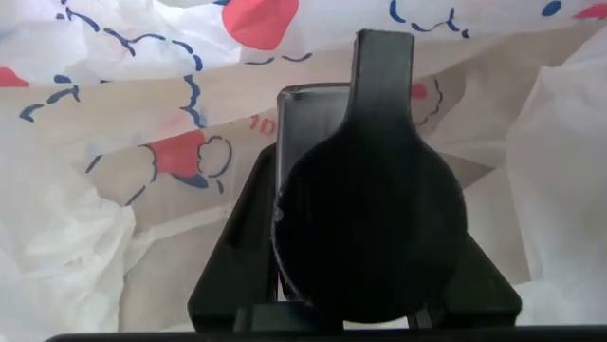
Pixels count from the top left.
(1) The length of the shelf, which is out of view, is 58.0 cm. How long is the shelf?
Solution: 58.0 cm
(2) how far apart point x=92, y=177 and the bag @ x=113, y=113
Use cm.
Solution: 4.2 centimeters
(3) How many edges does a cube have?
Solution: 12 edges
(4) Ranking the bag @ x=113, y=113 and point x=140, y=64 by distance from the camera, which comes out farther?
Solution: the bag @ x=113, y=113
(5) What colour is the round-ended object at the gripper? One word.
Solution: Black
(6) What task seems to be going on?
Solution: Handling a dark, round-ended object
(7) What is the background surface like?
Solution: It is a crinkled, whitish plastic-like sheet or bag with red and blue printing.
